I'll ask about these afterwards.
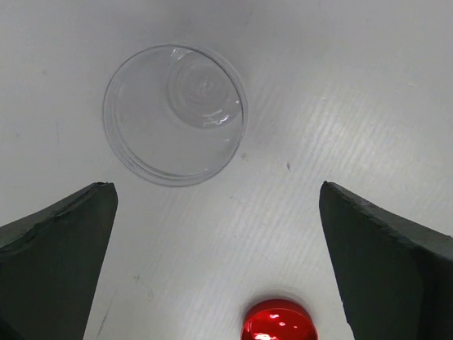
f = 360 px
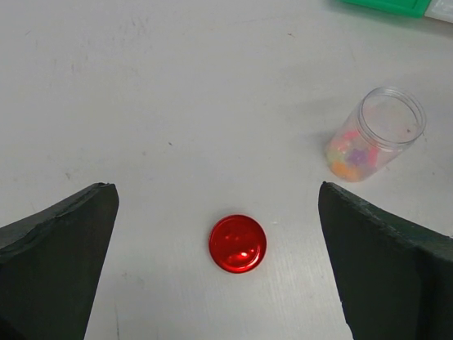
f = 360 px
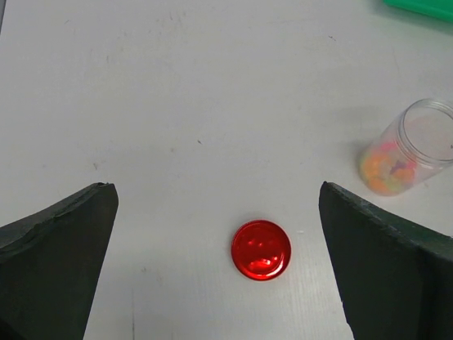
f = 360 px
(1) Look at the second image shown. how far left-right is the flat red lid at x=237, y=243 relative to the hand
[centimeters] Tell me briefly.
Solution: I'd say 2.2 cm to the right.
